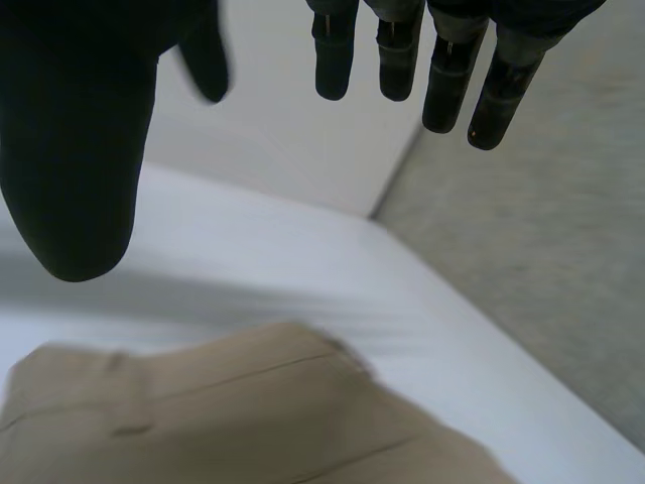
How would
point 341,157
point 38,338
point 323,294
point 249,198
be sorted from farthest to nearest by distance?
point 341,157, point 249,198, point 323,294, point 38,338

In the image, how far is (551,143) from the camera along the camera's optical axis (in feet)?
2.135

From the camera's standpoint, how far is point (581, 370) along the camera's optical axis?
568 millimetres

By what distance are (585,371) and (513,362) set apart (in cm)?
10.0

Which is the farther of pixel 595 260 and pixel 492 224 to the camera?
pixel 492 224

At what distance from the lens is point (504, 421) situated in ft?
1.396

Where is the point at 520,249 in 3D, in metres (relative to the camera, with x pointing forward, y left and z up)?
(0.665, -0.339, -0.018)

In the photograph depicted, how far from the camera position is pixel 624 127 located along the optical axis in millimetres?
572

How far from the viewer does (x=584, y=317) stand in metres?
0.576

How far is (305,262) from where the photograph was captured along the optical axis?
0.561 metres

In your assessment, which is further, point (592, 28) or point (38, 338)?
point (592, 28)

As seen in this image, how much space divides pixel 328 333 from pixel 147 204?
280mm

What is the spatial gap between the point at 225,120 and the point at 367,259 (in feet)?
1.106

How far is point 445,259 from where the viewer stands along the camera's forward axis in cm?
77.9

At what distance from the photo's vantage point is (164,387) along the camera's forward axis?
271 millimetres

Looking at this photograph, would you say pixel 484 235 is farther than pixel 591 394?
Yes

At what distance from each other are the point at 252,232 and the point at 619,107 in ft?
1.869

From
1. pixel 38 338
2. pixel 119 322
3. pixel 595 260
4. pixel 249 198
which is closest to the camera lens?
pixel 38 338

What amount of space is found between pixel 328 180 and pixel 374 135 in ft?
0.448

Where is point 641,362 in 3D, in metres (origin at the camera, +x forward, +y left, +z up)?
(0.516, -0.423, -0.162)

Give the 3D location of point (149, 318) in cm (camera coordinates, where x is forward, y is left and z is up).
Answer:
(32.4, 13.9, -6.5)

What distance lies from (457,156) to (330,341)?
1.798ft

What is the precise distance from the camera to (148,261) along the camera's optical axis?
391mm
